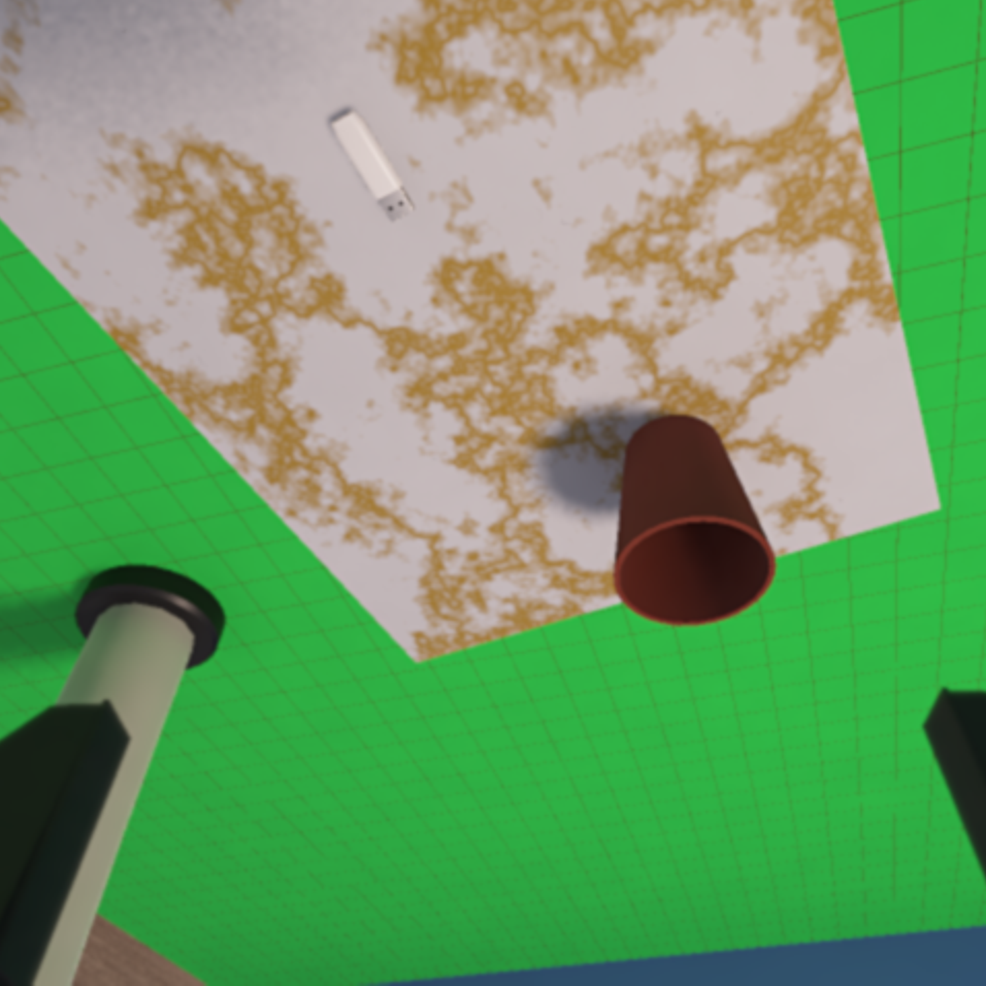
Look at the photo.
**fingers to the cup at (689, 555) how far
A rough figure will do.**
roughly 36 centimetres

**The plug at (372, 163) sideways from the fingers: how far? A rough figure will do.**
Probably 6 centimetres left.

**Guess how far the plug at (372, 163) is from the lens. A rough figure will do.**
Approximately 36 centimetres.

